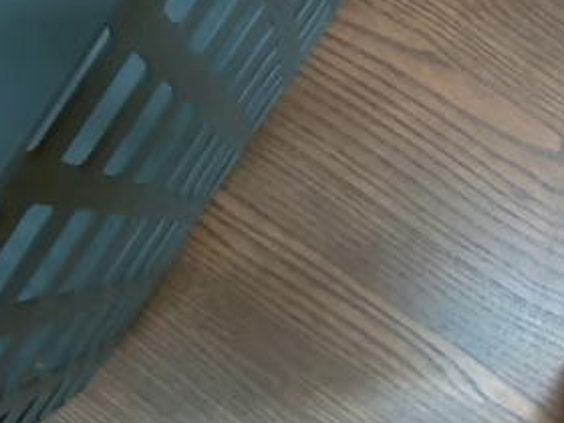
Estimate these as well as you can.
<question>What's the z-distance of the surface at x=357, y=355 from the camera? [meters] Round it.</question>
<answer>0.34 meters</answer>
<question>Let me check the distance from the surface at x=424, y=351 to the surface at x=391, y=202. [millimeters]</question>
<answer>80 millimeters</answer>
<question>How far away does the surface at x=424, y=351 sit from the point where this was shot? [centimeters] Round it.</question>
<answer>33 centimeters</answer>
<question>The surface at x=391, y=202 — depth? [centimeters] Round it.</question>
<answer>34 centimeters</answer>
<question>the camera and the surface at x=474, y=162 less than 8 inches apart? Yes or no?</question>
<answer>no</answer>
